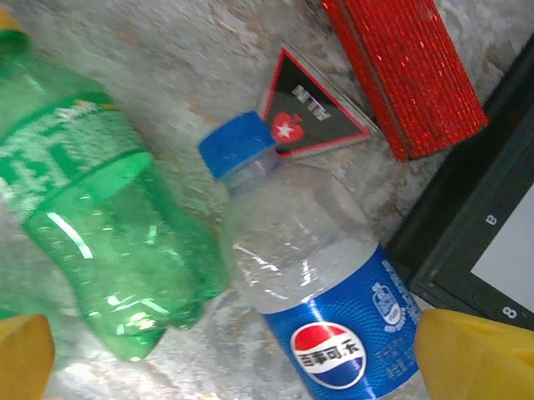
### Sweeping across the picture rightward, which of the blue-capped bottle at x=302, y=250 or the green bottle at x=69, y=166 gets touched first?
the green bottle

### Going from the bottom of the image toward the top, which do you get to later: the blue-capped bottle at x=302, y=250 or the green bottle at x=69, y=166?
the green bottle

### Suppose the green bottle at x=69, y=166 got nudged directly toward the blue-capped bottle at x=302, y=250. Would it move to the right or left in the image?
right

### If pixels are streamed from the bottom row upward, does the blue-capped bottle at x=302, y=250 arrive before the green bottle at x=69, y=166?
yes

